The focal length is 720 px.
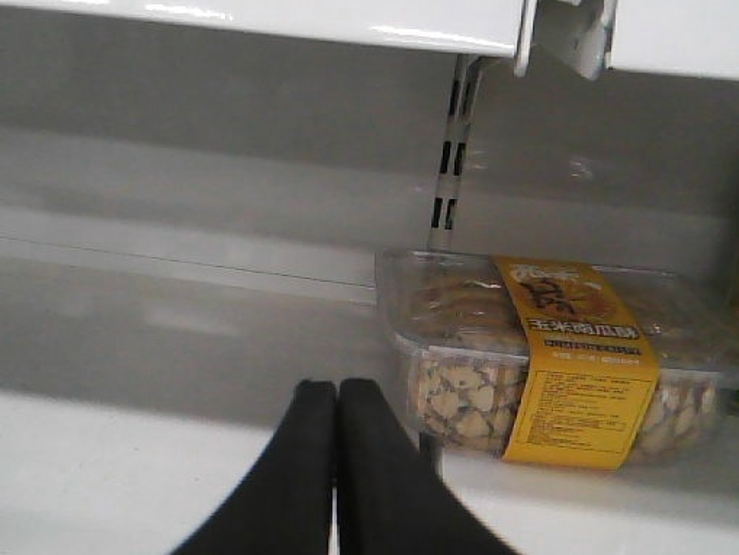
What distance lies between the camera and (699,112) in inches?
22.00

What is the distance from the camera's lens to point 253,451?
45.2 cm

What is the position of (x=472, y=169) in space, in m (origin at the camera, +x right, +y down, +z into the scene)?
(0.085, -0.090, 0.595)

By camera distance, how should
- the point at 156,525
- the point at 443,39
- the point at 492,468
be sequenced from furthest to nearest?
the point at 492,468, the point at 156,525, the point at 443,39

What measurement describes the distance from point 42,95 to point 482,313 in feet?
1.390

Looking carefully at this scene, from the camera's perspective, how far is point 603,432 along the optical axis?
43.9 cm

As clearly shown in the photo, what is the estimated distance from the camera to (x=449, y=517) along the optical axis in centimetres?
7.8

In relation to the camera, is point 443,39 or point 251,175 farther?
point 251,175

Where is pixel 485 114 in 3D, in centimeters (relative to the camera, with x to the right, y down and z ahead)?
(9.3, -13.1, 57.4)

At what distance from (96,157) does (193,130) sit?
0.313 ft

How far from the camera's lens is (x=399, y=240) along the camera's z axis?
0.627 m

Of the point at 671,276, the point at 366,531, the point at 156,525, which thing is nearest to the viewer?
the point at 366,531

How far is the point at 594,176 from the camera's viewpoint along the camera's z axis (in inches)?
23.09

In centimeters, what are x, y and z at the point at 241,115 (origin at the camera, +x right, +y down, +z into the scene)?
(-10.8, -13.7, 59.6)

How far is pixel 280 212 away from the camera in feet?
2.058

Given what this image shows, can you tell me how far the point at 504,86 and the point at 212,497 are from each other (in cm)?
37.0

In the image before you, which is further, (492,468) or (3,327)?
(3,327)

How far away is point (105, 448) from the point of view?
0.440 metres

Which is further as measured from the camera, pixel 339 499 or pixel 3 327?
pixel 3 327

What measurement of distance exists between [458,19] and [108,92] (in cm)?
46.4

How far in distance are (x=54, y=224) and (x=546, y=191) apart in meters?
0.440

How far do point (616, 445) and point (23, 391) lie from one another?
385 mm

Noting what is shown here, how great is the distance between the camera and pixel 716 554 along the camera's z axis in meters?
0.413
